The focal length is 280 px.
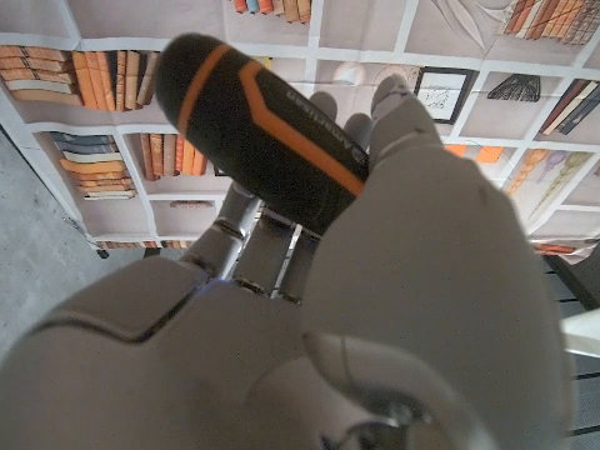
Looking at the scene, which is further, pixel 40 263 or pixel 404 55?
pixel 40 263

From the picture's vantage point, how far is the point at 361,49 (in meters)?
0.474

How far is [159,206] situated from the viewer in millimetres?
663

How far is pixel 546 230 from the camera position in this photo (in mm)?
812

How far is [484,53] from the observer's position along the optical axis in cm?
49.5

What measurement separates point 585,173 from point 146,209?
3.503 feet

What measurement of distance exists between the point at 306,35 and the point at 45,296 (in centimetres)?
92.1

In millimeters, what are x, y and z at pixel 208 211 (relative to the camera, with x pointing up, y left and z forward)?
(30, 230, 687)

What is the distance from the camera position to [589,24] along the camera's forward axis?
482mm

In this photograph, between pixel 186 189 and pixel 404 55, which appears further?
pixel 186 189

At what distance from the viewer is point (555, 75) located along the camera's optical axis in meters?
0.531

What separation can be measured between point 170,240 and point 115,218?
0.136m

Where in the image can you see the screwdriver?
[263, 125]

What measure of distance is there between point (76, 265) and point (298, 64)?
0.918 metres

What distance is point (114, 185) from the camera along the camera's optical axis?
607 millimetres

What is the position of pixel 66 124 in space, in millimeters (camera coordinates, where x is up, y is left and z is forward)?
(172, 432, 510)

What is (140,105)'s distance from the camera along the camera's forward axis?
0.502 meters
